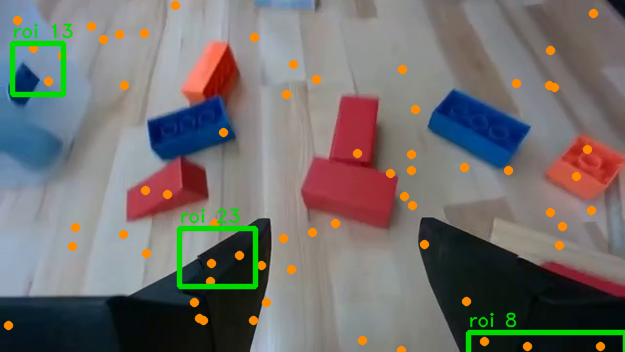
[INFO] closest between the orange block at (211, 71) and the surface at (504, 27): orange block at (211, 71)
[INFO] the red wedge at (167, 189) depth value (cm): 23.3
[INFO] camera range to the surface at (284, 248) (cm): 22.3
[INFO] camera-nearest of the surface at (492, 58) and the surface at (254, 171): surface at (254, 171)
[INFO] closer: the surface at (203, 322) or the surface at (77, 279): surface at (203, 322)
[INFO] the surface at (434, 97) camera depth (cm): 28.1
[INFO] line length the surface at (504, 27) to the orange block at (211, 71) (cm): 29.3
